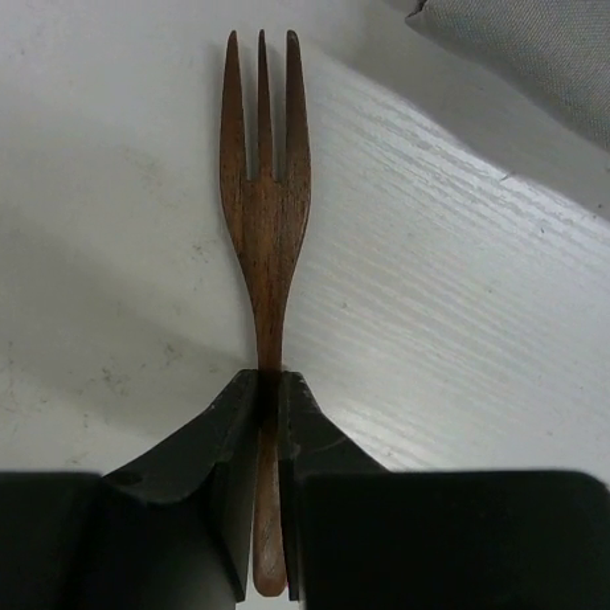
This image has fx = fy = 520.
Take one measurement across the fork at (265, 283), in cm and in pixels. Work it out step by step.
Physical size ≈ 16.1 cm
Endpoints: (265, 44), (265, 594)
Size in pixels = 594 − 44 = 550 px
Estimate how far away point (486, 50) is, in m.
0.135
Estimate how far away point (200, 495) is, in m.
0.062
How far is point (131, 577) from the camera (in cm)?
4.2
